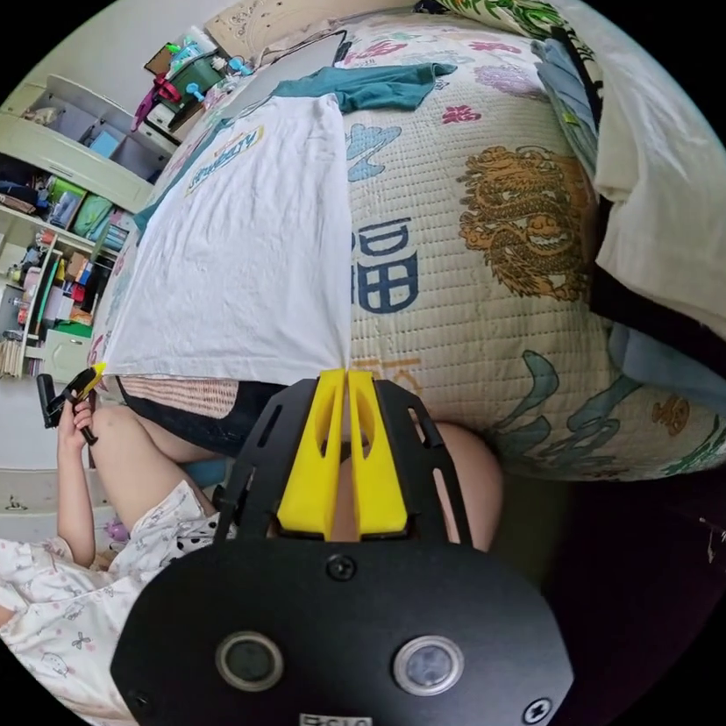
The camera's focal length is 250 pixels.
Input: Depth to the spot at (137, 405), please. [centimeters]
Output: About 53.6 centimeters
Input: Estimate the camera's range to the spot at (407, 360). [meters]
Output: About 0.281 meters
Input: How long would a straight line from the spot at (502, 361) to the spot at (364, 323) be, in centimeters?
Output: About 16.5 centimeters
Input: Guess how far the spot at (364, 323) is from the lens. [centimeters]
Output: About 30.0 centimeters
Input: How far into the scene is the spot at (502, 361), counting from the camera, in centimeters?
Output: About 24.3 centimeters
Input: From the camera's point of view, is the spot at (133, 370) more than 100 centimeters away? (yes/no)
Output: No
